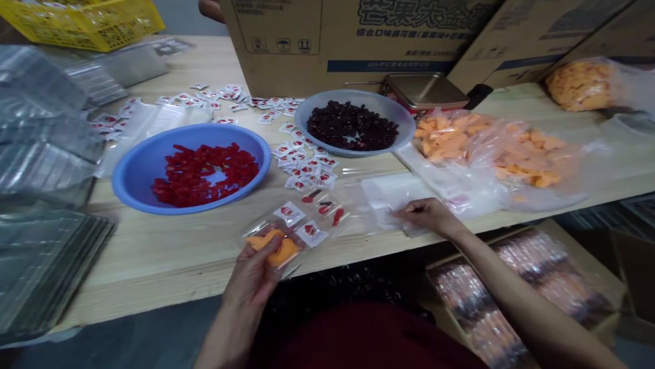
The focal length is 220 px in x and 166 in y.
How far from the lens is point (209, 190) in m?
0.488

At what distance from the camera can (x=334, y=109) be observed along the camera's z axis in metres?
0.575

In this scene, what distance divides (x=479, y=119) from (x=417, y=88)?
0.249 metres

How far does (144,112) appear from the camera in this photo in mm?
555

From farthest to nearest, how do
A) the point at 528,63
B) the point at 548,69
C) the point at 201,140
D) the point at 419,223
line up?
1. the point at 548,69
2. the point at 528,63
3. the point at 201,140
4. the point at 419,223

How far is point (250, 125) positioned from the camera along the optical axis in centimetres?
59.5

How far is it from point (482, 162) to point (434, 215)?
219mm

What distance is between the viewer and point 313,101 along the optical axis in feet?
1.869

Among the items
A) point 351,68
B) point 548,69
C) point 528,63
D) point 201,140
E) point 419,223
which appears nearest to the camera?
point 419,223

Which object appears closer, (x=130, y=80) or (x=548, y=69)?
(x=130, y=80)

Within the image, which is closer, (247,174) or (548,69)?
(247,174)

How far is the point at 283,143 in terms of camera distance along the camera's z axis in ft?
1.857

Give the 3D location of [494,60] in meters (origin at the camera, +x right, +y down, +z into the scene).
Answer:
(0.535, -0.524, 0.582)

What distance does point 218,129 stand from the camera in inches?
18.44

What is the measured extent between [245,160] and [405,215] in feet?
1.295

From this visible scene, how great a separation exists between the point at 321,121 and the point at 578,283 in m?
0.961

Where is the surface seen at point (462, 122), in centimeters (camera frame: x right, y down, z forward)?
(40.1, -24.2, 58.3)

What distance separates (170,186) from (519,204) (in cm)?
73.2

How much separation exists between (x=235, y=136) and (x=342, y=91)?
354 mm

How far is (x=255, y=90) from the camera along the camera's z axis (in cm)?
61.4

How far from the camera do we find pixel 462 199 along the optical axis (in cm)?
48.7

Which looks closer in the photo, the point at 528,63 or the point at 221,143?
the point at 221,143

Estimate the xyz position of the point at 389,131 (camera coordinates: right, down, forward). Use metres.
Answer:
(0.175, -0.199, 0.576)
